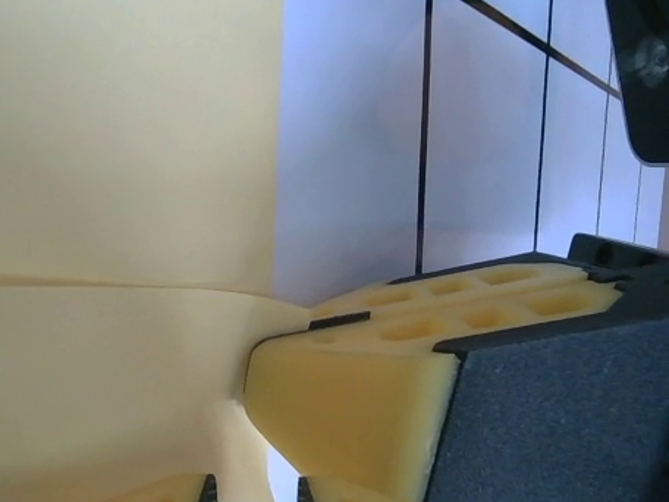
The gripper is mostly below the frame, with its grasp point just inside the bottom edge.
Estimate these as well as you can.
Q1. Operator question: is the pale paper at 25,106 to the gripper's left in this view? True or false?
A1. true

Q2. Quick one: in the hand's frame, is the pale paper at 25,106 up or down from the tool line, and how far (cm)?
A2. Go 6.0 centimeters up.

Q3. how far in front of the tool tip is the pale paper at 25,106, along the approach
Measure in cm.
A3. 1.2 centimeters from the fingertips.

